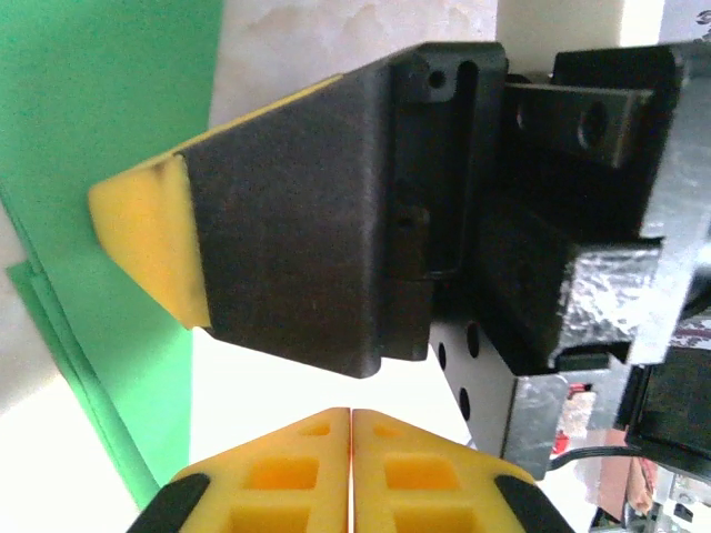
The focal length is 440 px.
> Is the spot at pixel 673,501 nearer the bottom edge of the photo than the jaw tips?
yes
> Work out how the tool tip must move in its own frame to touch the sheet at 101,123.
left: 57 millimetres, up: 59 millimetres, forward: 33 millimetres
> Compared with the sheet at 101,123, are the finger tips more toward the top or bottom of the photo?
bottom
